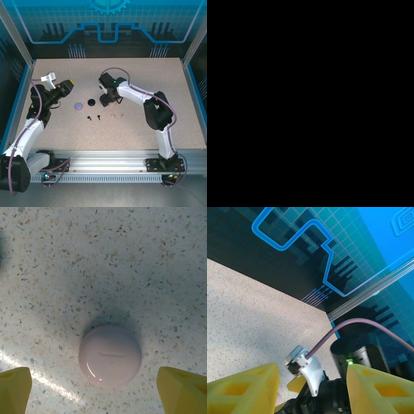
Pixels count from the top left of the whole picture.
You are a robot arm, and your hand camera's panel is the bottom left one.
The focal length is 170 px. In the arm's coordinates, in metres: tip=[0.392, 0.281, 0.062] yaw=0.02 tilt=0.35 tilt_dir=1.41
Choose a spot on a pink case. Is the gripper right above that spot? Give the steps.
Pink case: at (110, 356)
Spot straight below the gripper: (90, 355)
Gap right in the image ≈ 0.014 m
Gap up in the image ≈ -0.001 m
Image right, in the arm's axes = (cos(yaw), sin(yaw)) = (cos(0.02), sin(0.02)) = (1.000, 0.020)
Image up, in the arm's axes = (-sin(yaw), cos(yaw)) = (-0.020, 1.000)
Move = gap right * image right + gap up * image up = 0.014 * (1.000, 0.020) + (-0.001) * (-0.020, 1.000) = (0.014, -0.001) m
Goal = tip + move = (0.392, 0.281) + (0.014, -0.001) = (0.406, 0.280) m
Distance to move = sqrt(0.014^2 + (-0.001)^2) = 0.014 m
Lined up (within 0.02 m)? 0.014 < 0.02, so yes
